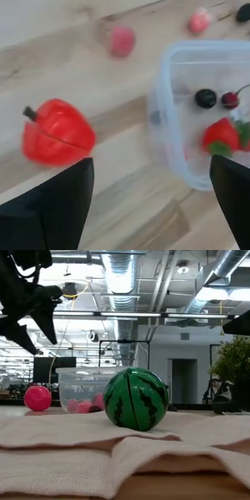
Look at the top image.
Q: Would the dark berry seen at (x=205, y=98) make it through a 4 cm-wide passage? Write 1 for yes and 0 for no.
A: 1
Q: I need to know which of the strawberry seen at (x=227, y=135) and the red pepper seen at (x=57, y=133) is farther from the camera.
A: the strawberry
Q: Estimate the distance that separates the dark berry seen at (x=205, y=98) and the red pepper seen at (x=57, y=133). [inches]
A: 6.7 in
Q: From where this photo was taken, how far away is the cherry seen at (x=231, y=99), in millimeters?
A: 274 mm
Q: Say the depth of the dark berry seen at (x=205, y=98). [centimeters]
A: 25.9 cm
